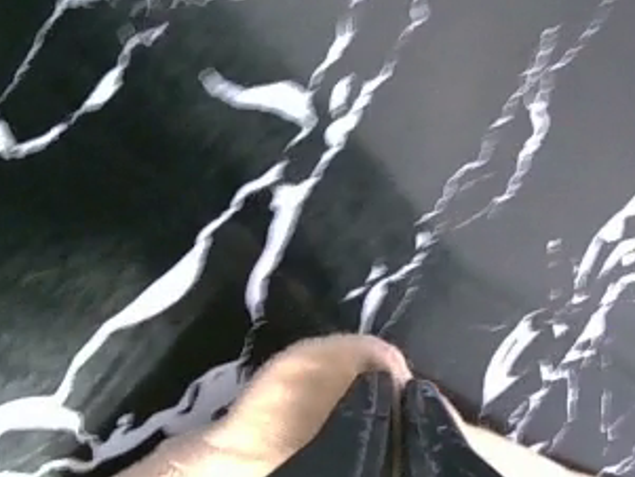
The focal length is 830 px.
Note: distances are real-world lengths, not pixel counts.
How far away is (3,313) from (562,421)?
0.553 ft

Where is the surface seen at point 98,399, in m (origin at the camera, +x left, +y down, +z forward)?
(0.042, 0.031, 0.163)

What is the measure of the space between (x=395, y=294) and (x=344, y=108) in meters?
0.05

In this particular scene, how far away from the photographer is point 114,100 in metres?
0.14

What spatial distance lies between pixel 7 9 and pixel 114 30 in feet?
0.05

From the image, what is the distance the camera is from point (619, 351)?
249 mm

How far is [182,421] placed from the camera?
17.5 centimetres

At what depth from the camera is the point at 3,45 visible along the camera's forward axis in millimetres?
134

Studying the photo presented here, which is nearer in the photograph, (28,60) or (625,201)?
(28,60)

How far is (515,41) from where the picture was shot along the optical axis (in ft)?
0.60

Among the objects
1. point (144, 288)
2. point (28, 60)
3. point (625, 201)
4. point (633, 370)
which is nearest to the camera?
point (28, 60)

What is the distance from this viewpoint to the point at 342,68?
0.541 ft

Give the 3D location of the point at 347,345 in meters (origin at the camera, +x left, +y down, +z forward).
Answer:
(-0.007, 0.024, 0.183)

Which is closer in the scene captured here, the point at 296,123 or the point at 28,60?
the point at 28,60

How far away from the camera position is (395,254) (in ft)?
0.62

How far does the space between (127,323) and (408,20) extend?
82mm

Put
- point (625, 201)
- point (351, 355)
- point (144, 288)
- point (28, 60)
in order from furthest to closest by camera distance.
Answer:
point (625, 201) → point (351, 355) → point (144, 288) → point (28, 60)

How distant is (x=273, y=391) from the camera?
17.6 cm

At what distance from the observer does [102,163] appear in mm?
147

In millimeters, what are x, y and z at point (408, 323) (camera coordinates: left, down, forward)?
(-22, 21, 198)

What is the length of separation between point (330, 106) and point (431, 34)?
1.07 inches

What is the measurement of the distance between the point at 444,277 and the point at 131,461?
0.08 meters

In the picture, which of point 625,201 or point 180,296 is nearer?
point 180,296
